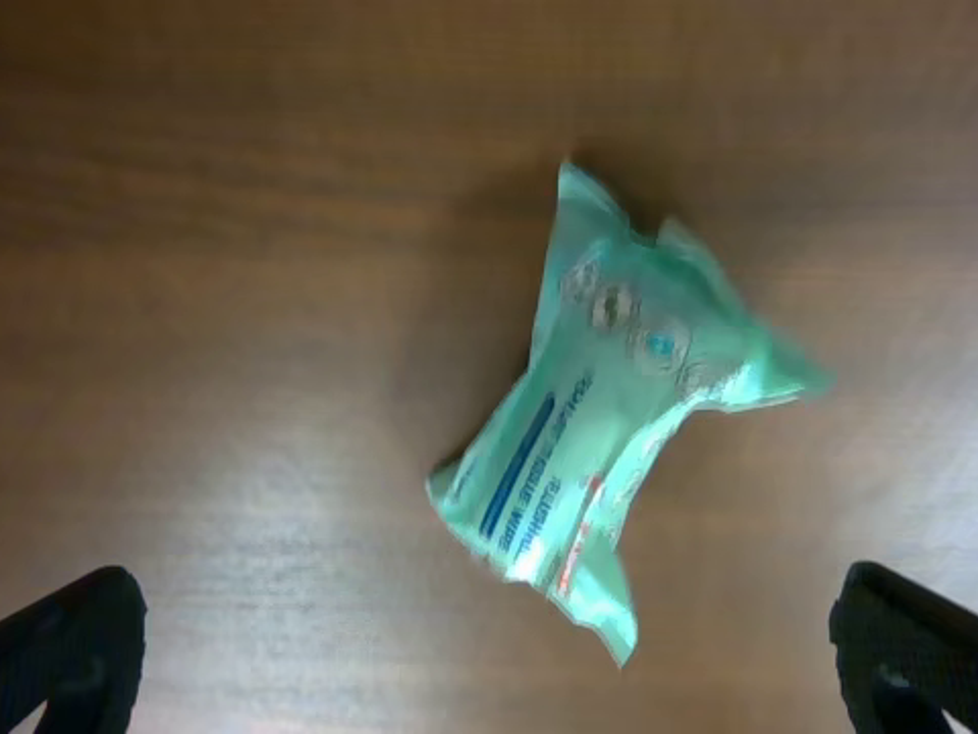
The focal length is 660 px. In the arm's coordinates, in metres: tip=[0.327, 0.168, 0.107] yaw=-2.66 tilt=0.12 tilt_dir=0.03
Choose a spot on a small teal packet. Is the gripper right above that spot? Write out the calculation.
Small teal packet: at (655, 349)
Going straight down, the gripper lands at: (544, 378)
Error right in the picture ≈ 0.026 m
Error up in the picture ≈ 0.013 m
Picture right, in the arm's axes = (cos(yaw), sin(yaw)) = (cos(-2.66), sin(-2.66)) = (-0.886, -0.463)
Picture up, in the arm's axes = (-sin(yaw), cos(yaw)) = (0.463, -0.886)
Move = error right * picture right + error up * picture up = 0.026 * (-0.886, -0.463) + 0.013 * (0.463, -0.886) = (-0.017, -0.024) m
New position = tip + move = (0.327, 0.168) + (-0.017, -0.024) = (0.310, 0.144) m
Distance to move = sqrt((-0.017)^2 + (-0.024)^2) = 0.029 m
Lined up (within 0.02 m)? 0.029 >= 0.02, so no
